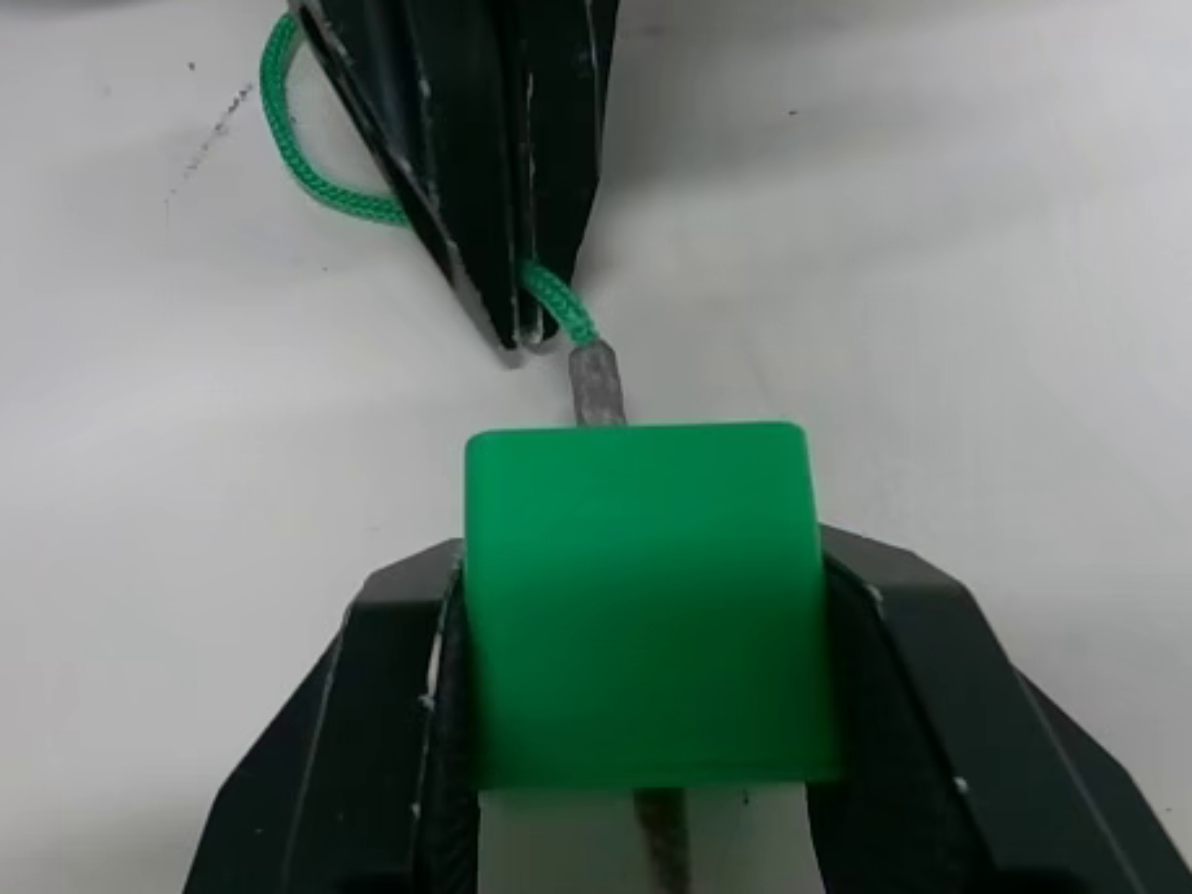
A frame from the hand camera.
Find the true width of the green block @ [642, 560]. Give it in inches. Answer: 1.1 inches.
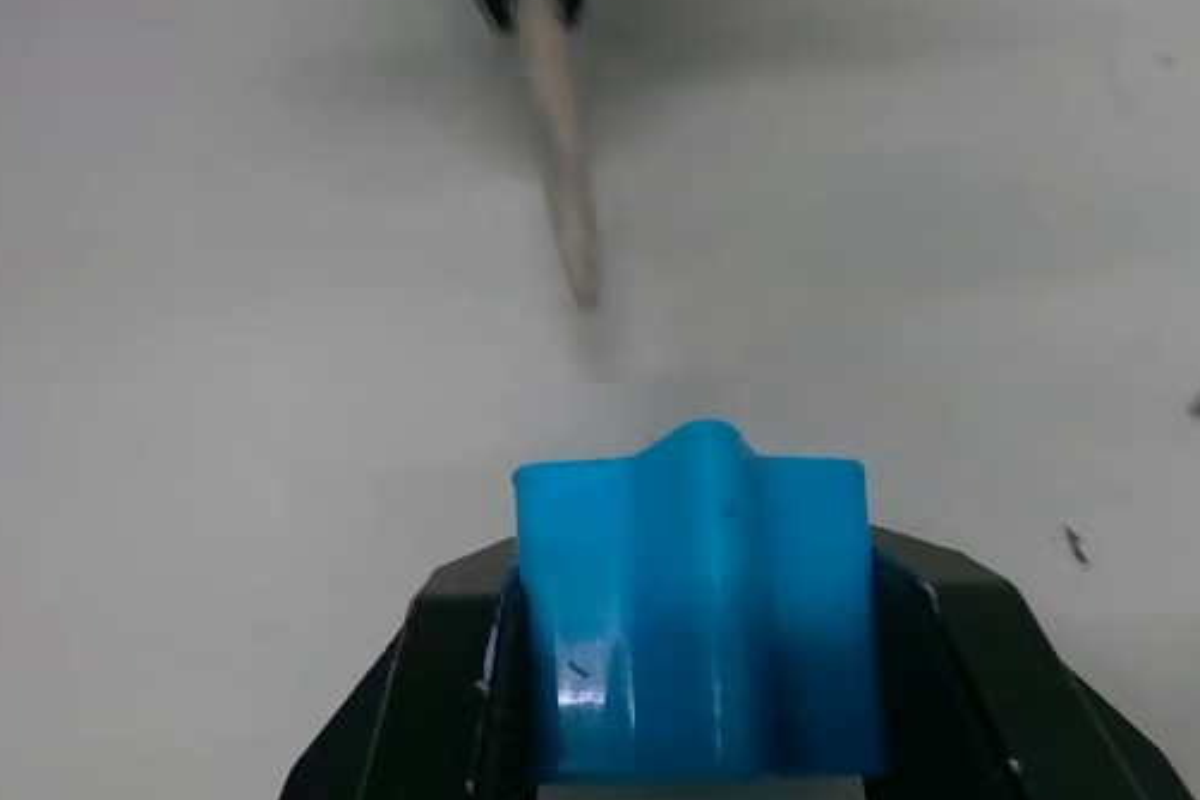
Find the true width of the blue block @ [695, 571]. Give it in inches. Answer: 1.2 inches.
